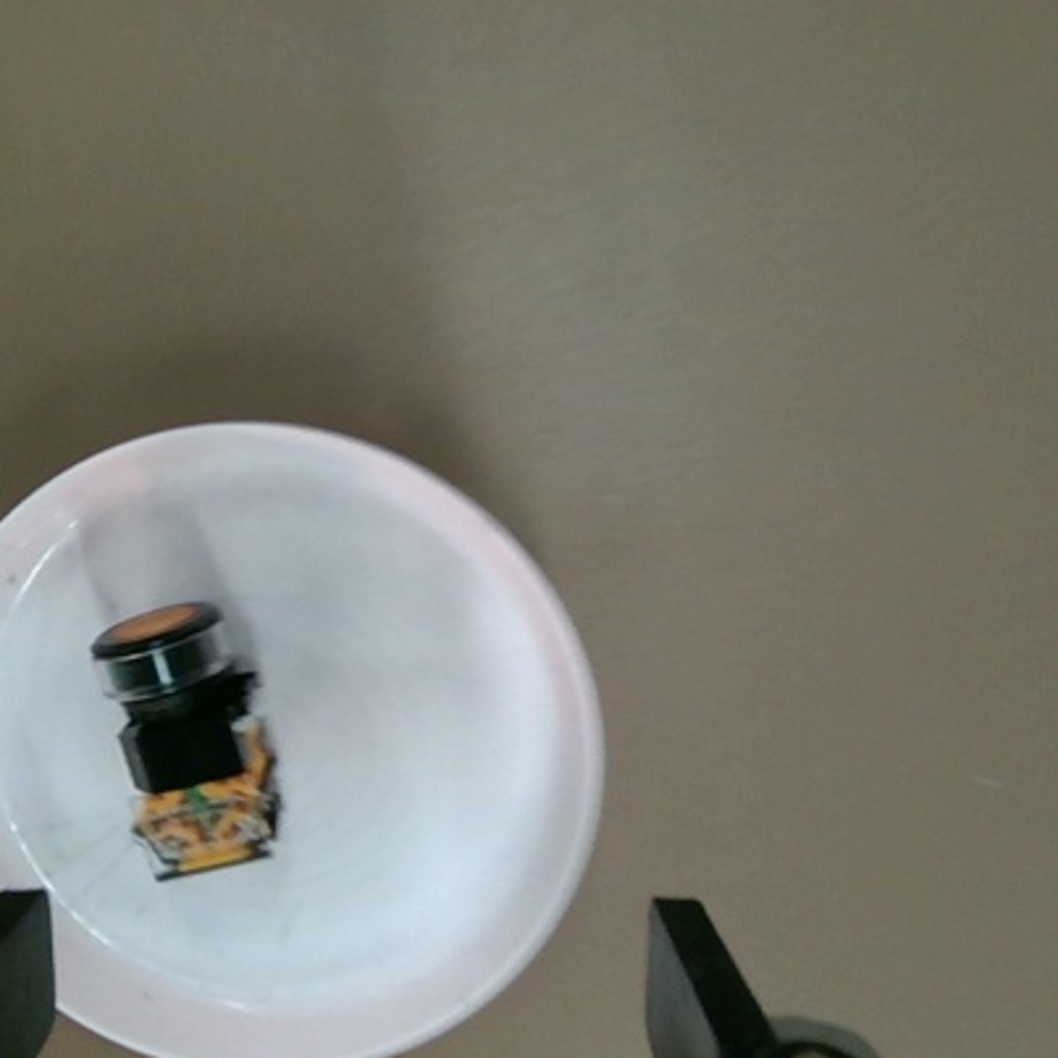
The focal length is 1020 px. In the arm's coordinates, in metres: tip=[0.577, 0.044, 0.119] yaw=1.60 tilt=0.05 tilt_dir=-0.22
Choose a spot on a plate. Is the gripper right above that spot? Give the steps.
Plate: at (395, 678)
Where the gripper would land: (389, 694)
Offset right in the image ≈ 0.002 m
Offset up in the image ≈ 0.005 m
Image right, in the arm's axes = (cos(yaw), sin(yaw)) = (cos(1.60), sin(1.60)) = (-0.029, 1.000)
Image up, in the arm's axes = (-sin(yaw), cos(yaw)) = (-1.000, -0.029)
Move = offset right · image right + offset up · image up = 0.002 · (-0.029, 1.000) + 0.005 · (-1.000, -0.029) = (-0.005, 0.002) m
Goal = tip + move = (0.577, 0.044) + (-0.005, 0.002) = (0.572, 0.046) m
Distance to move = √((-0.005)² + 0.002²) = 0.005 m
Lined up (within 0.02 m)? 0.005 < 0.02, so yes
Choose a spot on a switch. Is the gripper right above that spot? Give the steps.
Switch: at (179, 733)
Where the gripper would land: (389, 694)
Offset right in the image ≈ -0.051 m
Offset up in the image ≈ -0.001 m
Image right, in the arm's axes = (cos(yaw), sin(yaw)) = (cos(1.60), sin(1.60)) = (-0.029, 1.000)
Image up, in the arm's axes = (-sin(yaw), cos(yaw)) = (-1.000, -0.029)
Move = offset right · image right + offset up · image up = -0.051 · (-0.029, 1.000) + (-0.001) · (-1.000, -0.029) = (0.002, -0.051) m
Goal = tip + move = (0.577, 0.044) + (0.002, -0.051) = (0.579, -0.007) m
Distance to move = √(0.002² + (-0.051)²) = 0.051 m
Lined up (within 0.02 m)? 0.051 ≥ 0.02, so no
